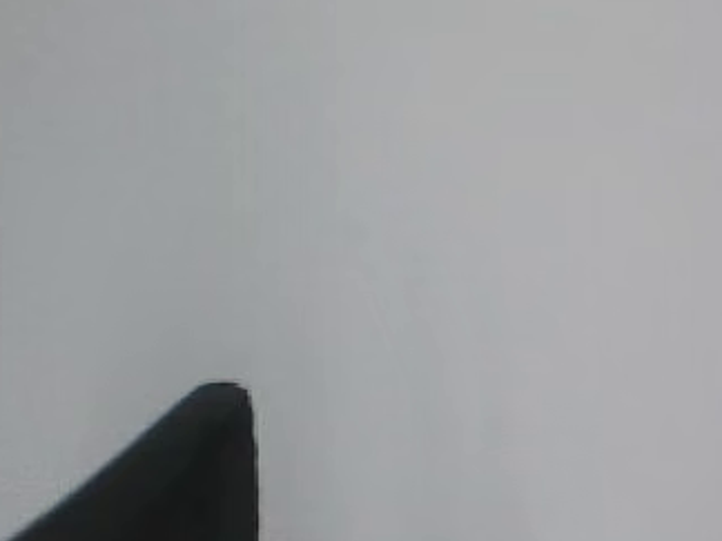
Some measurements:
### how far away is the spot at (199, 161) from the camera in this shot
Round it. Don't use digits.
fifty-one centimetres

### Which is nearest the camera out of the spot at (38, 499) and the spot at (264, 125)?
the spot at (38, 499)

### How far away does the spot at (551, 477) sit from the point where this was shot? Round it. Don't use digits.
forty centimetres

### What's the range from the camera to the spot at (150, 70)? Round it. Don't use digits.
fifty-five centimetres

